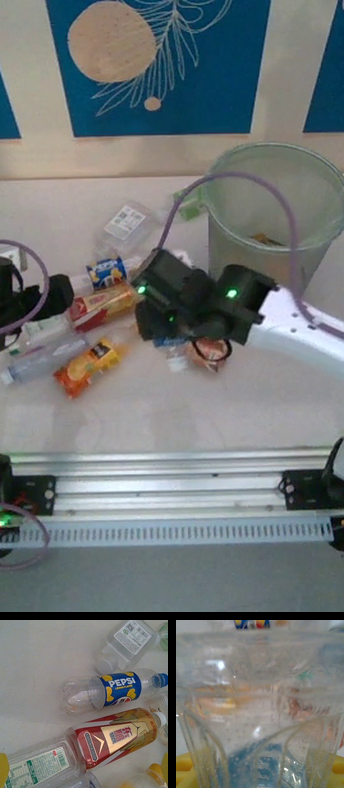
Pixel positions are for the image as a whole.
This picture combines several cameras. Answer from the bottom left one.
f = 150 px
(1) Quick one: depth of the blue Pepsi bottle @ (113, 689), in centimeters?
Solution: 25.1 centimetres.
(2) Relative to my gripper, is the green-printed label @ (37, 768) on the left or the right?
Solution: Left.
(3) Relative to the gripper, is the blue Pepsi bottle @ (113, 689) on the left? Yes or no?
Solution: No.
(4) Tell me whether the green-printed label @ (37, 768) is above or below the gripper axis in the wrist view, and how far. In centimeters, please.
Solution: Down by 7.3 centimetres.
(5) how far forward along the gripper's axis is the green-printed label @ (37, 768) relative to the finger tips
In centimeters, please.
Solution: 5.8 centimetres.
